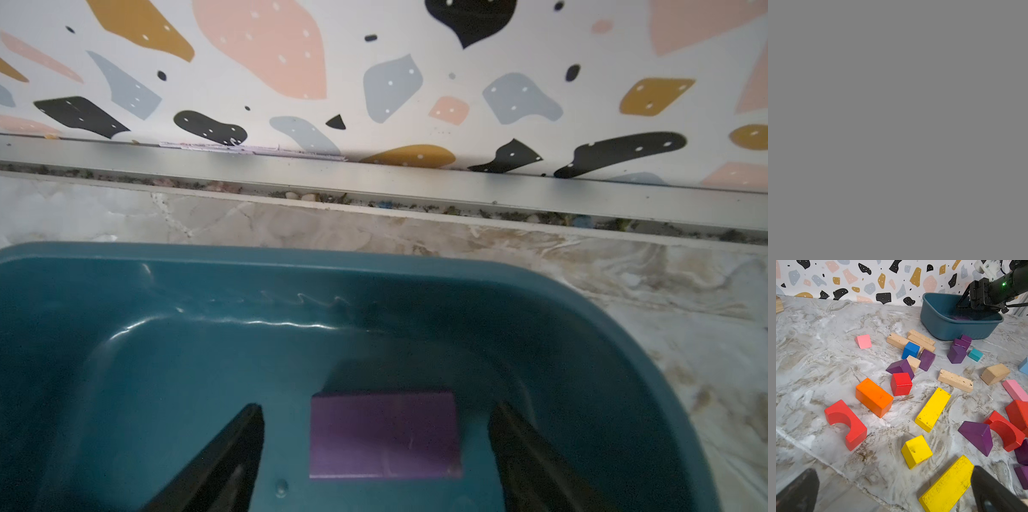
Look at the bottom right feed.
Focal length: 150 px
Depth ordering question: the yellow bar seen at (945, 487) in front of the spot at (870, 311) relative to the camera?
Yes.
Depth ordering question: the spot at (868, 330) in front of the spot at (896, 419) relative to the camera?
No.
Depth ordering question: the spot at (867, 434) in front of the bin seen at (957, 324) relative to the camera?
Yes.
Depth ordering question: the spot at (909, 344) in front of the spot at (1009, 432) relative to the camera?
No.
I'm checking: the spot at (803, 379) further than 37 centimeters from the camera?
No.
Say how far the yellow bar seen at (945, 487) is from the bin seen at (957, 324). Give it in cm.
36.1 centimeters.
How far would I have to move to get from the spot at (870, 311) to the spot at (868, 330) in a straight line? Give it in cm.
9.5 centimeters.
